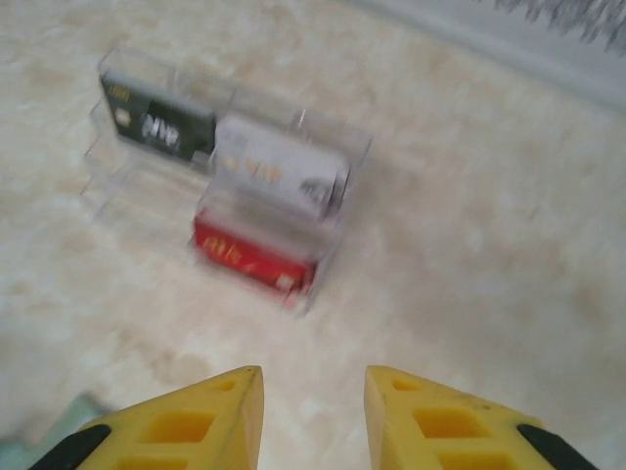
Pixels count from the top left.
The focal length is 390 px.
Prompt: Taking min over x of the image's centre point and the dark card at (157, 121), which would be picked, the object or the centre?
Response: The object

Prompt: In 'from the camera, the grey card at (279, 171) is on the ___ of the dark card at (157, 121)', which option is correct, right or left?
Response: Right

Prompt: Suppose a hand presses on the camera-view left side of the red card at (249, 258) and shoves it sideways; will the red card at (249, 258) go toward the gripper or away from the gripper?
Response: Toward the gripper

